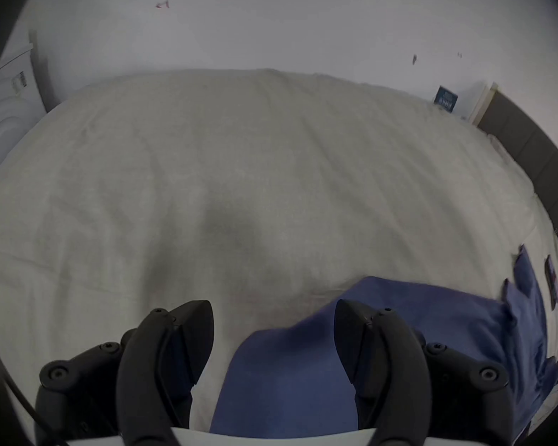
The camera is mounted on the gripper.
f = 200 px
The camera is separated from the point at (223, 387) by 3.9 inches.
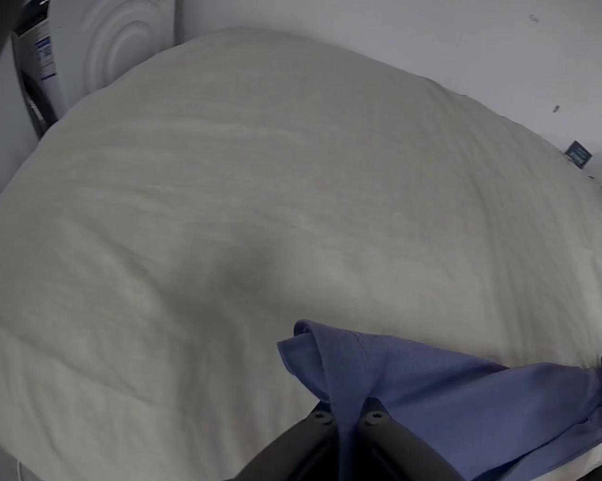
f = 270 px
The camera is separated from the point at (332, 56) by 26.8 inches.
